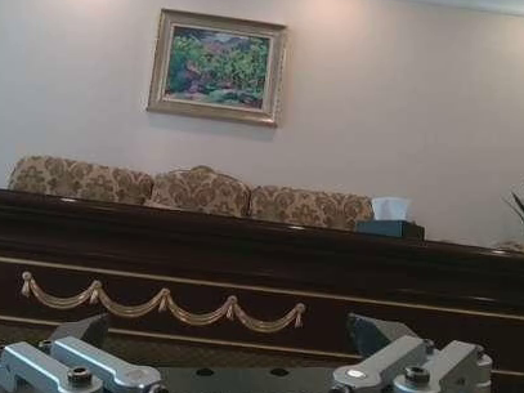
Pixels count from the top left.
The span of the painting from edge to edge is 0.78 meters.
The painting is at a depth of 3.10 meters.
